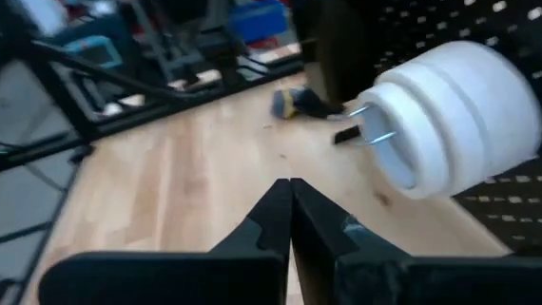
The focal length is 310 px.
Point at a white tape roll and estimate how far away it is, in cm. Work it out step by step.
Position in the image: (420, 176)
Edge pixels: (377, 84), (430, 194)
Size in pixels = √((430 − 377)² + (194 − 84)²) = 122 px
Actual size ≈ 9.3 cm
Distance = focal length × actual size ÷ size in pixels = 310 × 9.3 ÷ 122 = 23.6 cm
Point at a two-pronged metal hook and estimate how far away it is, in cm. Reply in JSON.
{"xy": [365, 108], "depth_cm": 25.7}
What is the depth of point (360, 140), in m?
0.493
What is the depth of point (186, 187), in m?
0.513
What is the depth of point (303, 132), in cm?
54.6
